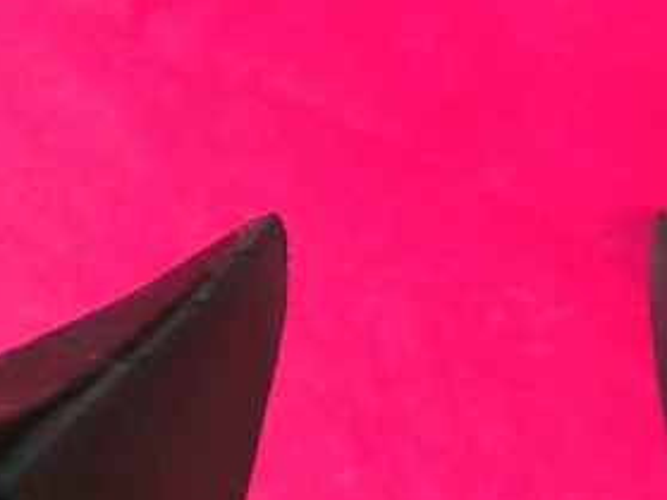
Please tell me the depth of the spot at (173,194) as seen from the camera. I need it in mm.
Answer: 249 mm.
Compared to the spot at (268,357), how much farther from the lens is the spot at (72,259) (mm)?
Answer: 126 mm.
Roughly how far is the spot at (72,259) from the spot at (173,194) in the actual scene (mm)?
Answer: 44 mm.
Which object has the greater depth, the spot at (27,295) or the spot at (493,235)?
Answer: The spot at (27,295).
